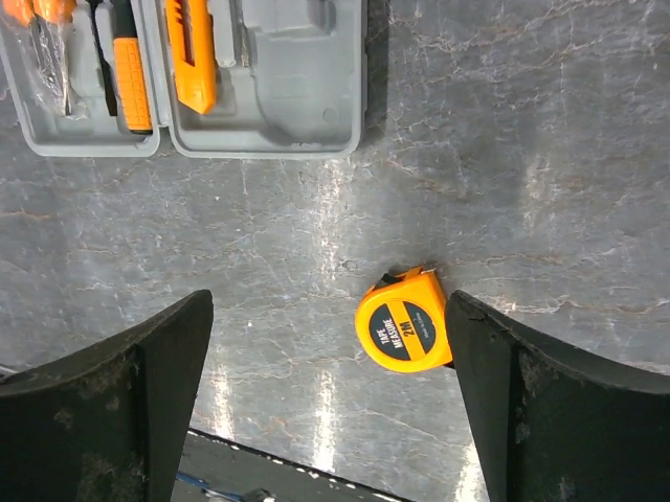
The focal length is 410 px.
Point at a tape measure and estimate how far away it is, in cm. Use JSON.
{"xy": [401, 326], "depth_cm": 24.6}
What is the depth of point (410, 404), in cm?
28.5
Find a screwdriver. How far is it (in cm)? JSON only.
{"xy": [127, 44], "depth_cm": 24.0}
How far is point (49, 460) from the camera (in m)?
0.06
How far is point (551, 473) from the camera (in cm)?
8.0
